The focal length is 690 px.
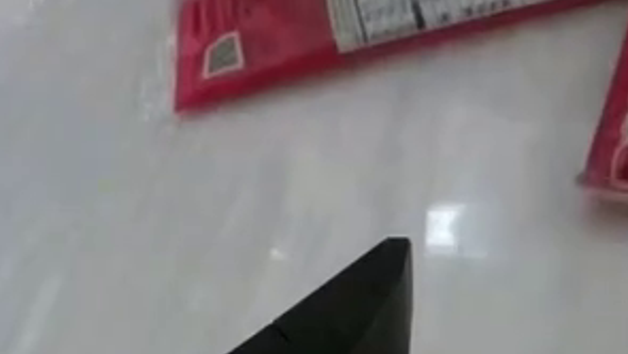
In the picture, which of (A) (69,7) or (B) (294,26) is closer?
(B) (294,26)

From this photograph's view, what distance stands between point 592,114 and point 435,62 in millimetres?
49

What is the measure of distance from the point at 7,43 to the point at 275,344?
8.61 inches

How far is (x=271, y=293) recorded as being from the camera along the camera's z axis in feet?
0.551

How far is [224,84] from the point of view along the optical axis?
8.14 inches

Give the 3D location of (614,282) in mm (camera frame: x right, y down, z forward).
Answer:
(66, 24, 143)

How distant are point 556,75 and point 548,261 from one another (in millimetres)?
59

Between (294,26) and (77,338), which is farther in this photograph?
(294,26)

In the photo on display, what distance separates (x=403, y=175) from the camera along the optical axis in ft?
0.583

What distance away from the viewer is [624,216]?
0.496 ft

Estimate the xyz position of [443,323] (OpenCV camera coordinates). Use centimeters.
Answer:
(2.9, 3.2, 15.0)

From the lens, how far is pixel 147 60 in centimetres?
23.3

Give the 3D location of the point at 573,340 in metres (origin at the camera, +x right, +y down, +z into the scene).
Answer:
(0.055, 0.035, 0.139)

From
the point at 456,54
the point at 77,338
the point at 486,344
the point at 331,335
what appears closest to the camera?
the point at 331,335

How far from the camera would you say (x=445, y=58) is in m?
0.198

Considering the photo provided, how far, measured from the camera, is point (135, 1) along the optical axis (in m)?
0.256

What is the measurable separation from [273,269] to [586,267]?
74 mm

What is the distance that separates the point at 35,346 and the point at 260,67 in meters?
0.090

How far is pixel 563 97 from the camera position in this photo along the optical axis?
0.584 feet

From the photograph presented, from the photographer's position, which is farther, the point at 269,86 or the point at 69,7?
the point at 69,7

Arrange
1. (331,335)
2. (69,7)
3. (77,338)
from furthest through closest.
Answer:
(69,7) > (77,338) > (331,335)

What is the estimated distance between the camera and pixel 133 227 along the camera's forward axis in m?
0.192

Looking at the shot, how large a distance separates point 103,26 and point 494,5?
0.440 feet
